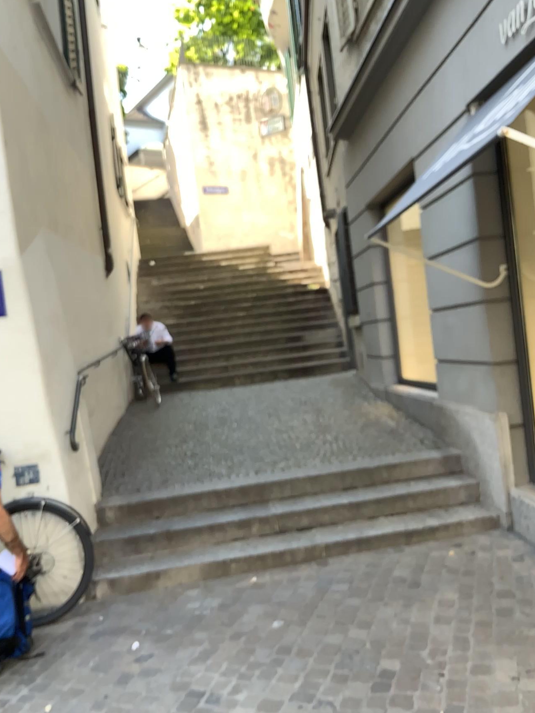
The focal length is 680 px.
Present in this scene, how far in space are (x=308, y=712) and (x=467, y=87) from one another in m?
3.50

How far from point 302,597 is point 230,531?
901 mm

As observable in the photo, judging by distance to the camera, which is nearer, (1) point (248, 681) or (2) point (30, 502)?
(1) point (248, 681)

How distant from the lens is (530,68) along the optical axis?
119 inches

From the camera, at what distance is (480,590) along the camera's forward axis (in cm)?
354

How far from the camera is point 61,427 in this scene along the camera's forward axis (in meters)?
4.35

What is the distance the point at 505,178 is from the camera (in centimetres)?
432

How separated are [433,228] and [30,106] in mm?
2941

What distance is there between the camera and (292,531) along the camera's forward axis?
4.53 m

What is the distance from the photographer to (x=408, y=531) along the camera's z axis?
14.6ft

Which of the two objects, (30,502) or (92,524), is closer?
(30,502)

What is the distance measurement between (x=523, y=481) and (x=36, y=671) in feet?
9.90

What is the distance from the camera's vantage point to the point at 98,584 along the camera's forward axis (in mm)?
4086

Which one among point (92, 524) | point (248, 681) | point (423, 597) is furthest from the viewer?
point (92, 524)

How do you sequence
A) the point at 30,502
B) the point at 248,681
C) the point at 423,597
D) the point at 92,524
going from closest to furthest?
the point at 248,681, the point at 423,597, the point at 30,502, the point at 92,524

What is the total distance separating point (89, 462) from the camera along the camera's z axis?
4754mm

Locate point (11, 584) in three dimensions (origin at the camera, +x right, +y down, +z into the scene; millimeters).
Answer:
(-1281, 1140, 3372)

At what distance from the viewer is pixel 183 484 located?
4850mm

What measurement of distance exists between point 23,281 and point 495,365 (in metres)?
3.06

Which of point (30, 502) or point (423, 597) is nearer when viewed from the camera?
point (423, 597)

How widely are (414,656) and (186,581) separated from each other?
1665 millimetres

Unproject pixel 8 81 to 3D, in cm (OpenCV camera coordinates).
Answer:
(-169, -179, 444)

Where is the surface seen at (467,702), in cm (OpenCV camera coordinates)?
(77, 133, 259)
